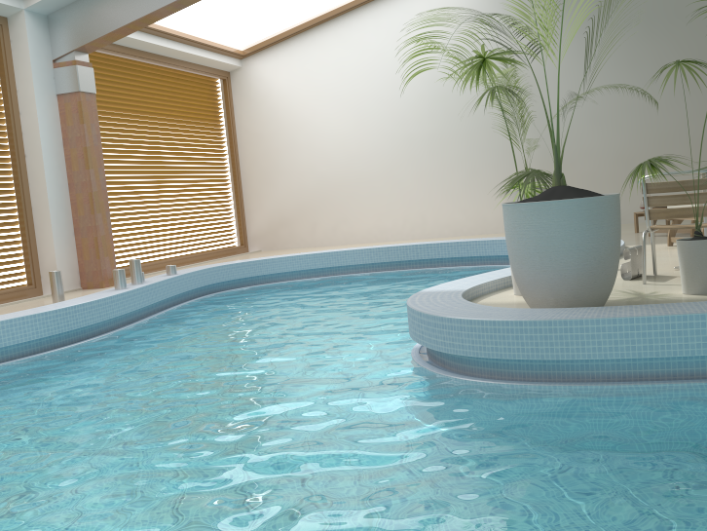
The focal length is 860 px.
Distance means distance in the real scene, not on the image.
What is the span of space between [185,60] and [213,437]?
396 inches

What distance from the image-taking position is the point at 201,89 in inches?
550

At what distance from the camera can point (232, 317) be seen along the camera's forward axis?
819 centimetres

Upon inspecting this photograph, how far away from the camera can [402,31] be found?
13468 millimetres

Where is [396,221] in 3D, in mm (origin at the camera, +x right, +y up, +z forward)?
(695, 699, 13809)

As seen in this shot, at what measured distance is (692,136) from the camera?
12.3 meters

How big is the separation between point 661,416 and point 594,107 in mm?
9876

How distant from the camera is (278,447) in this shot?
3.64m

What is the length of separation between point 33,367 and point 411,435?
3.73 m

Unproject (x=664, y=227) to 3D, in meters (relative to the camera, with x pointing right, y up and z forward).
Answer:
(2.13, 0.26, 5.88)

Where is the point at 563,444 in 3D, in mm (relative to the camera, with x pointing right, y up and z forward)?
(808, -690, 3296)

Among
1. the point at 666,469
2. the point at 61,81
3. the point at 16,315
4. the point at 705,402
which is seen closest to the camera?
the point at 666,469

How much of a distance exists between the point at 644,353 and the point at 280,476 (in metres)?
1.89

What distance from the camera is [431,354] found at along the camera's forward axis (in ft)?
17.0

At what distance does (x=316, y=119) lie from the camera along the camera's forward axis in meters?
14.0

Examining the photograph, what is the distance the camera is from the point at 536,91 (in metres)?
12.9

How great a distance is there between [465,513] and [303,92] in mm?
11992

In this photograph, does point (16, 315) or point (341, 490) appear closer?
point (341, 490)

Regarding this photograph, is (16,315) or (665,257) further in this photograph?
(665,257)

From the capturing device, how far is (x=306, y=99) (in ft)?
46.2

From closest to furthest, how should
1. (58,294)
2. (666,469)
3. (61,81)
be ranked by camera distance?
(666,469) → (58,294) → (61,81)

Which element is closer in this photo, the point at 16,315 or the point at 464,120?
the point at 16,315

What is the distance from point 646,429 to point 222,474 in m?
1.68
